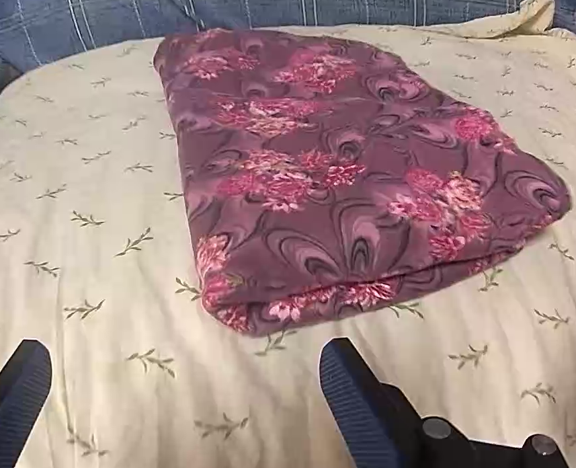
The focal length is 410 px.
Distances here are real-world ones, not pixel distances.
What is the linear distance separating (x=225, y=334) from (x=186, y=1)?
0.41 meters

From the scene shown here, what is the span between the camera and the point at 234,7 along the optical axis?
450mm

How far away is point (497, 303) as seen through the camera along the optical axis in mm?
216

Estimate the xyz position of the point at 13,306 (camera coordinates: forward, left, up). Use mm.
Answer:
(206, 162, -44)

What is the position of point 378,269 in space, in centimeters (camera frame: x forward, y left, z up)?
(19.9, -4.5, -1.7)

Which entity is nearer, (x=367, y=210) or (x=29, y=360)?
(x=29, y=360)

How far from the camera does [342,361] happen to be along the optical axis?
4.10 inches

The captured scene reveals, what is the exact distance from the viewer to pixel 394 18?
19.15 inches

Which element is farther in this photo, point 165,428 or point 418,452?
point 165,428

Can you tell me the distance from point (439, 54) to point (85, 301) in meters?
0.44

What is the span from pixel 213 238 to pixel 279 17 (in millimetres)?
385

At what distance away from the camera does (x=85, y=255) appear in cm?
23.6

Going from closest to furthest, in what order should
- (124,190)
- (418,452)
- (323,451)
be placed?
1. (418,452)
2. (323,451)
3. (124,190)

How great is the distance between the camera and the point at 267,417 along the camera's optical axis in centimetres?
18.1

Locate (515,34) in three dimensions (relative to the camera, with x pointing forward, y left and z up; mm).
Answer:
(459, -330, 264)

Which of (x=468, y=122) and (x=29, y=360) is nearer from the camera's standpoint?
(x=29, y=360)

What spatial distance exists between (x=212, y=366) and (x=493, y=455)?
147mm

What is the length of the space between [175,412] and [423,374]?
0.12 meters

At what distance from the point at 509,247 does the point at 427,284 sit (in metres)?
0.06

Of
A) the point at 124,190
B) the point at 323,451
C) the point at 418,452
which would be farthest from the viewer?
the point at 124,190

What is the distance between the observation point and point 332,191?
8.38 inches

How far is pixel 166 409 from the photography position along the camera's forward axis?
0.596 feet

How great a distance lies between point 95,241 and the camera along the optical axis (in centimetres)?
24.4
